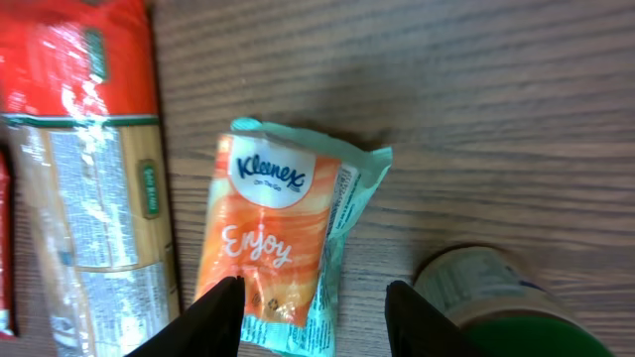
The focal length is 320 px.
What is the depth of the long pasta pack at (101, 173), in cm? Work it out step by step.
True size ≈ 7.3 cm
Edges: (22, 182), (163, 167)
Size in pixels = √((163 − 22)² + (182 − 167)²) = 142 px
Distance = focal length × true size / size in pixels = 320 × 7.3 / 142 = 16.5 cm
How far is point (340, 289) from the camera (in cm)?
19.0
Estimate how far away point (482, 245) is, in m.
0.17
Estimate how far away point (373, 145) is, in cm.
16.9
